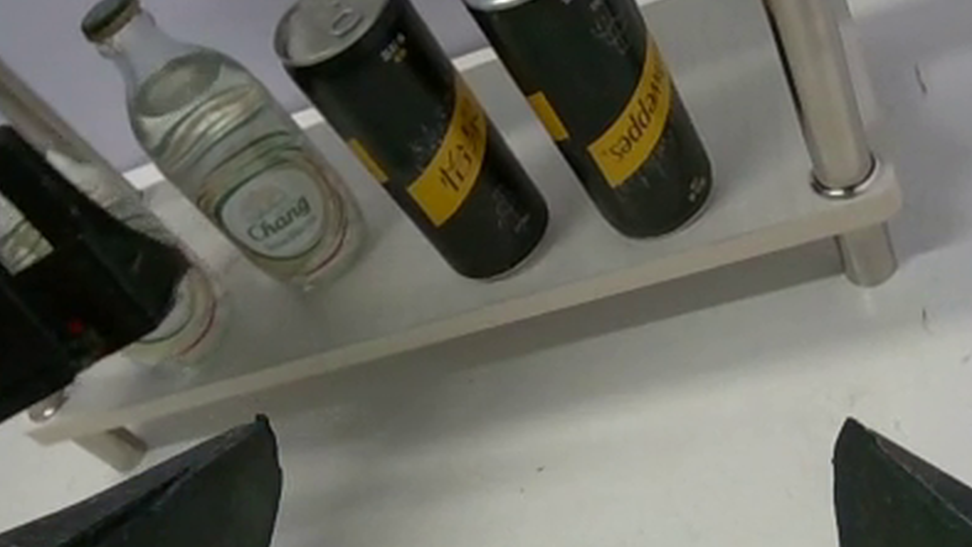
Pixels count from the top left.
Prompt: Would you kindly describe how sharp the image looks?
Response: Somewhat soft and slightly blurry.

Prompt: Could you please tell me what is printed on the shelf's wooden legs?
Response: The shelf's legs are actually shiny metal-looking posts rather than wooden ones, and no print is visible on them.

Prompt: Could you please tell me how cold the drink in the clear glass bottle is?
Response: I'm sorry, but the photo can't show how cold that drink is.

Prompt: Are your fingers closer to the bottle at column 233, row 168 or the cans at column 590, row 80?
Response: cans

